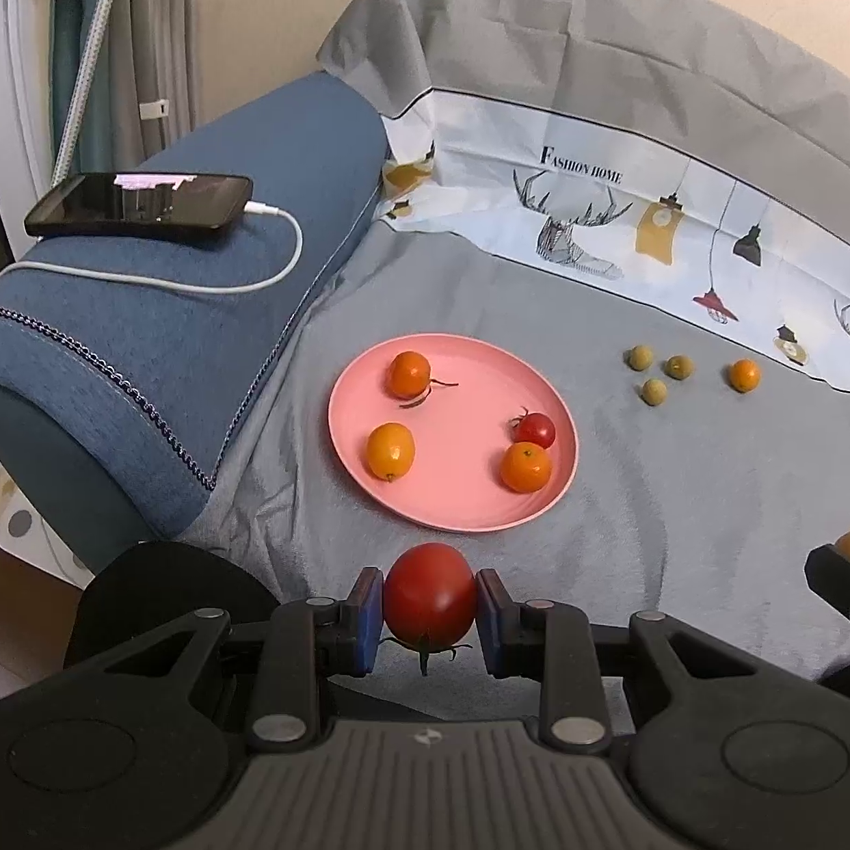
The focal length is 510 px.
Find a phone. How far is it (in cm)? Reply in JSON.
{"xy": [137, 204], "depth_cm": 26.4}
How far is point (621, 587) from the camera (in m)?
0.35
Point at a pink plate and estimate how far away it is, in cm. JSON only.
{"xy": [445, 510], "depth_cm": 36.3}
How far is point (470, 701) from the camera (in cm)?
29.4
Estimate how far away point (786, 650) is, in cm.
32.9
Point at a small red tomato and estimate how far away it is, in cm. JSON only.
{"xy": [533, 430], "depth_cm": 40.1}
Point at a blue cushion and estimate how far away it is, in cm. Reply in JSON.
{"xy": [158, 321], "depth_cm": 24.7}
